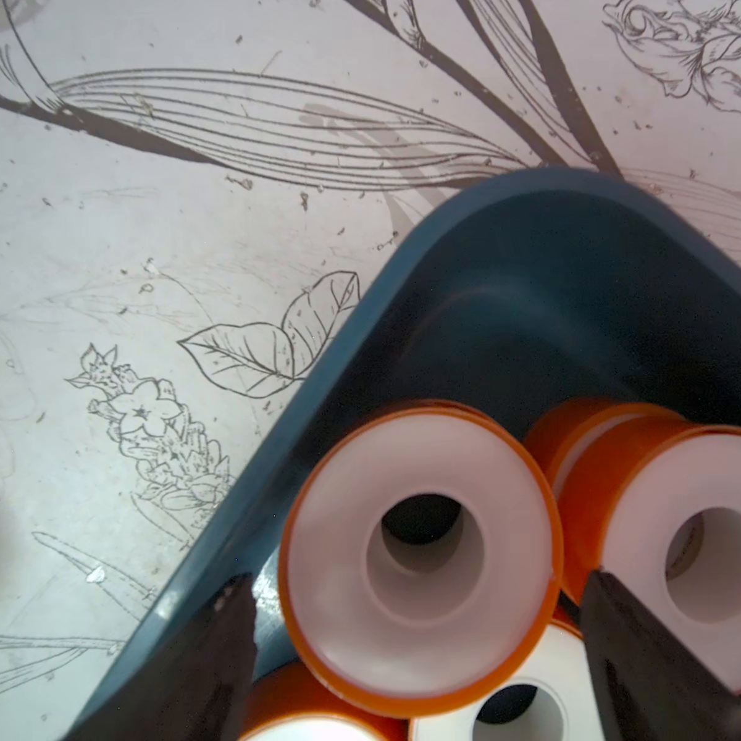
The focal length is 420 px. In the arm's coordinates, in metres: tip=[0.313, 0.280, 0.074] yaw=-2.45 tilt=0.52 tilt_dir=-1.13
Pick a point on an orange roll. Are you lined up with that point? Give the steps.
Orange roll: pixel (293, 711)
Spot straight below the gripper: (399, 516)
Gap right in the image: about -0.035 m
Gap up in the image: about -0.048 m
Image right, in the arm's axes = (cos(yaw), sin(yaw)) = (cos(-2.45), sin(-2.45)) = (-0.770, -0.638)
Image up, in the arm's axes = (-sin(yaw), cos(yaw)) = (0.638, -0.770)
Move = gap right * image right + gap up * image up = -0.035 * (-0.770, -0.638) + (-0.048) * (0.638, -0.770) = (-0.004, 0.059) m
Goal = tip + move = (0.313, 0.280) + (-0.004, 0.059) = (0.309, 0.339) m
Distance to move = sqrt((-0.004)^2 + 0.059^2) = 0.059 m
Lined up (within 0.02 m)? 0.059 >= 0.02, so no
